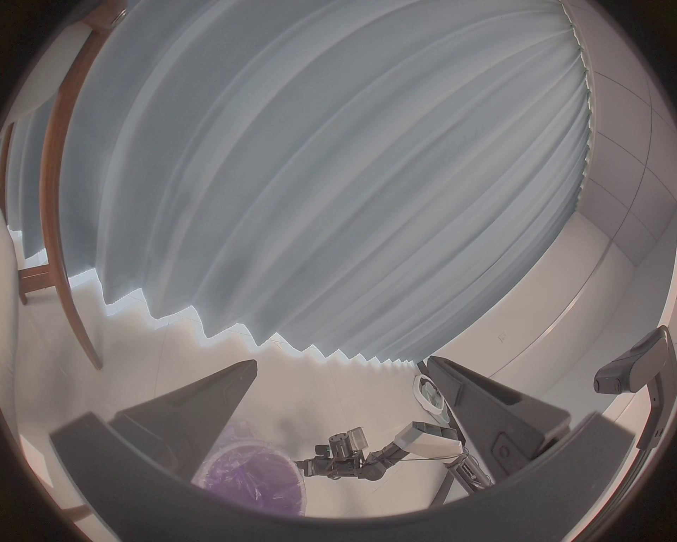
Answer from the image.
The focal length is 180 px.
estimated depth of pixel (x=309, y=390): 746 mm
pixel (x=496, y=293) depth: 1324 mm
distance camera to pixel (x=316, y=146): 368 mm
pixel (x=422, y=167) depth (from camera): 441 mm
